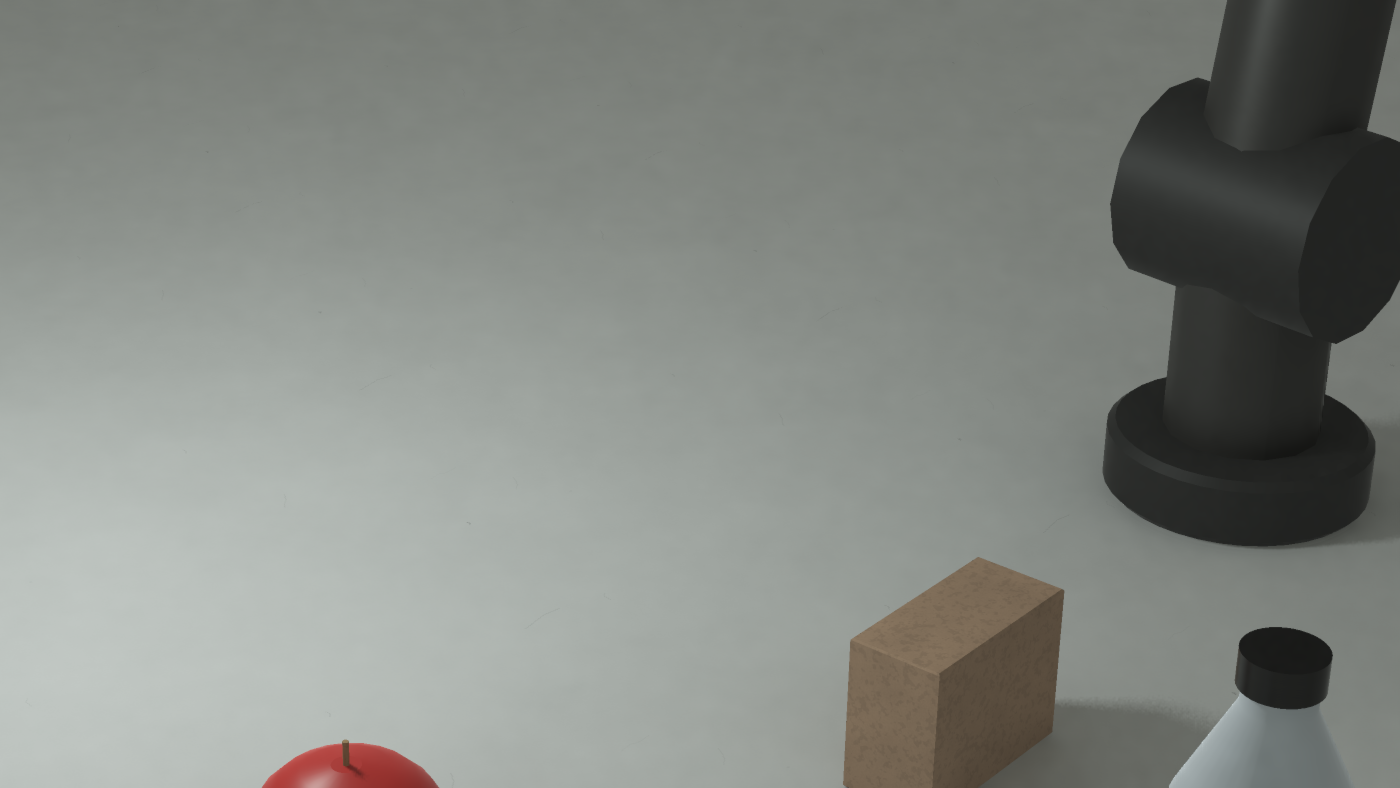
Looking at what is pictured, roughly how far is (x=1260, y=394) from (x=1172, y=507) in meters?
0.070

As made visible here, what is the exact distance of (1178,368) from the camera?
4.666ft

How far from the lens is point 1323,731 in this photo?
0.937 meters

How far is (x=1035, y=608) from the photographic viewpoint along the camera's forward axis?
120.5cm

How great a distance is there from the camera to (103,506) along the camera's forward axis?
142.1 cm

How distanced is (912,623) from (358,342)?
0.510 m

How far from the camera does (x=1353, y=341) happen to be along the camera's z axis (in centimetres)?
163.0

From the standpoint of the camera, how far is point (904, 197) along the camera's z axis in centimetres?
181.4

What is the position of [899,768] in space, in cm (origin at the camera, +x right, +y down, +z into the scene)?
(8.2, 15.4, 118.6)

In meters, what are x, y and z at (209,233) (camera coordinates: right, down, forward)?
(-0.295, -0.097, 1.738)

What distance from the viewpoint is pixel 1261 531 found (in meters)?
1.401

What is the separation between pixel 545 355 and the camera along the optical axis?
1.591 m

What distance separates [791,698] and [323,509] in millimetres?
282

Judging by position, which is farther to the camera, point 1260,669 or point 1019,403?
point 1019,403

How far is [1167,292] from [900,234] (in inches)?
6.75

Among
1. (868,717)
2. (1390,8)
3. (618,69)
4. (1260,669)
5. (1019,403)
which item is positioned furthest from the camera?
(618,69)

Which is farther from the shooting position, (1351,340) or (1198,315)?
(1351,340)
